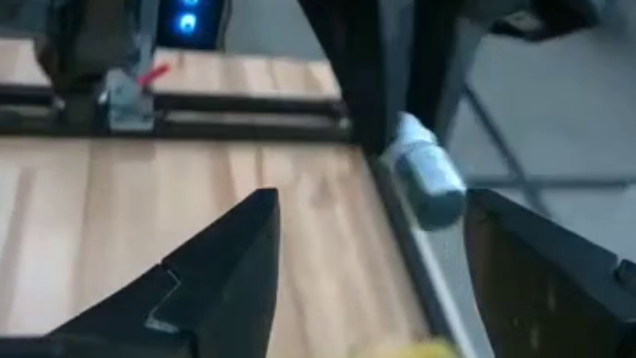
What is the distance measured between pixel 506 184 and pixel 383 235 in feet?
5.290

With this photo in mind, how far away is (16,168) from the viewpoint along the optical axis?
2.103 ft

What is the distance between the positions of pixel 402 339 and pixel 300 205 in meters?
0.196

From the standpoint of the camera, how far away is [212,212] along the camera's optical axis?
26.27 inches

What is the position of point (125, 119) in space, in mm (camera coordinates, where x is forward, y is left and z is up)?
(696, 232, 74)

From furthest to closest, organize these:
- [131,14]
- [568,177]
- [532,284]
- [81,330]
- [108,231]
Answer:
[568,177] > [108,231] > [131,14] > [532,284] > [81,330]

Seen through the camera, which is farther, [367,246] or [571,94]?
[571,94]

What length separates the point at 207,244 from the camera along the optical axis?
0.083 metres

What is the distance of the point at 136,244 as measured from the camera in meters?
0.615

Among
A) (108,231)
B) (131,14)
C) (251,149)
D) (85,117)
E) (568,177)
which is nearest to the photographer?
(131,14)

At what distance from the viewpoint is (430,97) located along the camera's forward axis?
0.198 meters

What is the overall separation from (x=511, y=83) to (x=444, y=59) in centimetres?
271.2

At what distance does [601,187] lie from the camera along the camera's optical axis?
7.643 feet

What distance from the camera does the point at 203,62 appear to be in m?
0.839

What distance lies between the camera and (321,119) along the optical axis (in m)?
0.807

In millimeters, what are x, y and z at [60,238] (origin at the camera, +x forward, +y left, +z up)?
(596, 261, -59)

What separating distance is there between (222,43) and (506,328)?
2.206 metres

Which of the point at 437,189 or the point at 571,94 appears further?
the point at 571,94

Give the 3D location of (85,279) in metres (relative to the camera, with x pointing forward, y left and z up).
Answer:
(0.575, 0.226, -0.096)

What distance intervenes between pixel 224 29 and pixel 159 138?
1.541 m

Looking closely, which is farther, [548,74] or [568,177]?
[548,74]

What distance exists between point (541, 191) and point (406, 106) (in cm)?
217.6

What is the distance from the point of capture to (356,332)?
24.00 inches
